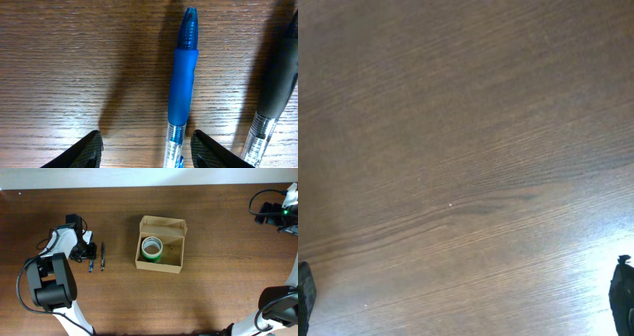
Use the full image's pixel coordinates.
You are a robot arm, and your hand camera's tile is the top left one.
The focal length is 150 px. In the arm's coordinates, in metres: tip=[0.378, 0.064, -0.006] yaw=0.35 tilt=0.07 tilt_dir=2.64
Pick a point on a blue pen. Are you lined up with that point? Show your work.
Blue pen: at (183, 88)
Spot straight below the gripper: (148, 134)
Error right in the picture ≈ 0.017 m
Error up in the picture ≈ 0.037 m
Picture right, in the arm's axes = (cos(yaw), sin(yaw)) = (cos(0.35), sin(0.35)) = (0.939, 0.343)
Picture up, in the arm's axes = (-sin(yaw), cos(yaw)) = (-0.343, 0.939)
Move = error right * picture right + error up * picture up = 0.017 * (0.939, 0.343) + 0.037 * (-0.343, 0.939) = (0.003, 0.041) m
Goal = tip + move = (0.378, 0.064) + (0.003, 0.041) = (0.381, 0.105) m
Length of the move = sqrt(0.003^2 + 0.041^2) = 0.041 m
Lined up (within 0.02 m)? 0.041 >= 0.02, so no
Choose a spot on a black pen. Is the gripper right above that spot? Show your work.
Black pen: at (275, 93)
Spot straight below the gripper: (148, 134)
Error right in the picture ≈ 0.063 m
Error up in the picture ≈ 0.036 m
Picture right, in the arm's axes = (cos(yaw), sin(yaw)) = (cos(0.35), sin(0.35)) = (0.939, 0.343)
Picture up, in the arm's axes = (-sin(yaw), cos(yaw)) = (-0.343, 0.939)
Move = error right * picture right + error up * picture up = 0.063 * (0.939, 0.343) + 0.036 * (-0.343, 0.939) = (0.047, 0.055) m
Goal = tip + move = (0.378, 0.064) + (0.047, 0.055) = (0.425, 0.119) m
Length of the move = sqrt(0.047^2 + 0.055^2) = 0.072 m
Lined up (within 0.02 m)? 0.072 >= 0.02, so no
